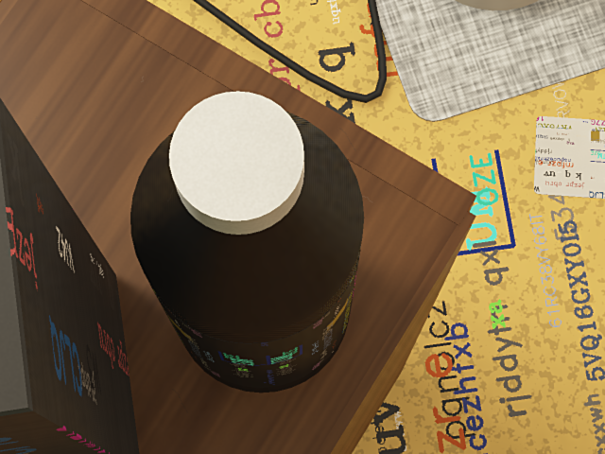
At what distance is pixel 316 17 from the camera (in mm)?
969

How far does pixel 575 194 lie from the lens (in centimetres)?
93.8

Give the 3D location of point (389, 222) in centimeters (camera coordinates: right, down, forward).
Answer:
(3.1, -0.2, 50.3)

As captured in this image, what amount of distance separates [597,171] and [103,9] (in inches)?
19.71

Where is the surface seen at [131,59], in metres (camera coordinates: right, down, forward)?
(-0.062, -0.061, 0.518)

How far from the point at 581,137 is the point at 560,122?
1.8cm

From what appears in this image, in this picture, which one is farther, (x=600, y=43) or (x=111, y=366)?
(x=600, y=43)

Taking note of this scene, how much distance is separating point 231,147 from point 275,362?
0.396 ft

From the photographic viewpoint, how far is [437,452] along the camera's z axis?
900mm

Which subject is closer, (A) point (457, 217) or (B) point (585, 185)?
(A) point (457, 217)

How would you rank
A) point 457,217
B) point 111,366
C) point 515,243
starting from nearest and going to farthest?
point 111,366 → point 457,217 → point 515,243

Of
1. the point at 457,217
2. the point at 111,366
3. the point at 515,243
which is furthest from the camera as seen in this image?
the point at 515,243

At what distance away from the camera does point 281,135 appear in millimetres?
317

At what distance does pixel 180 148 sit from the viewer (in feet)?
1.037

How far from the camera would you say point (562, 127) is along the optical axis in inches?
37.36

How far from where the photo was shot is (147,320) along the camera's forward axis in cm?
49.5

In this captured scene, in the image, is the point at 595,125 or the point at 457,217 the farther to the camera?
the point at 595,125

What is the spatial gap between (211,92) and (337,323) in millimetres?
126

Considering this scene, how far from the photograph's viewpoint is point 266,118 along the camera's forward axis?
1.042 ft

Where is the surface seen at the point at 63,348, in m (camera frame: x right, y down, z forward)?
(-0.058, 0.030, 0.347)

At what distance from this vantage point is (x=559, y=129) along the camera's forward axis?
3.112 feet

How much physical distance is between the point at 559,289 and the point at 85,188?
487 mm
